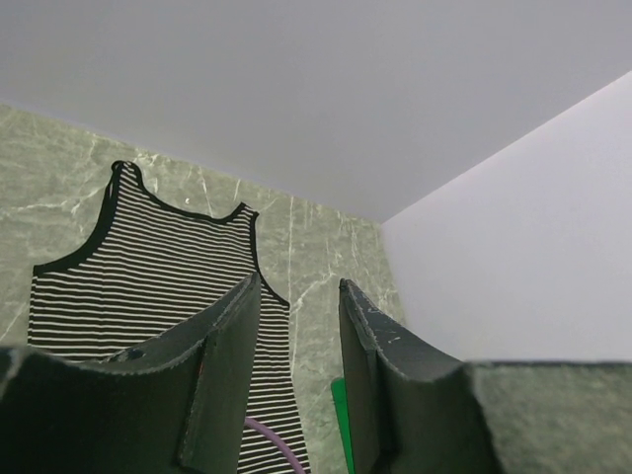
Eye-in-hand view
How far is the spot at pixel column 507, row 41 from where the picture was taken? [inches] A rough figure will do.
I'd say 26in.
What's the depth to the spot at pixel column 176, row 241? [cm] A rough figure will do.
About 65cm from the camera.
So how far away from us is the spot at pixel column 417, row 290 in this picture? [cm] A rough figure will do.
Looks like 104cm.
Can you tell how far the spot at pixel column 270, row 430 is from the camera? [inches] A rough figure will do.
Around 24in.
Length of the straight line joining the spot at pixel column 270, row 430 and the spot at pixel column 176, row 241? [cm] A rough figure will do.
It comes to 34cm.
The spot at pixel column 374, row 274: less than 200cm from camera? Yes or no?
yes
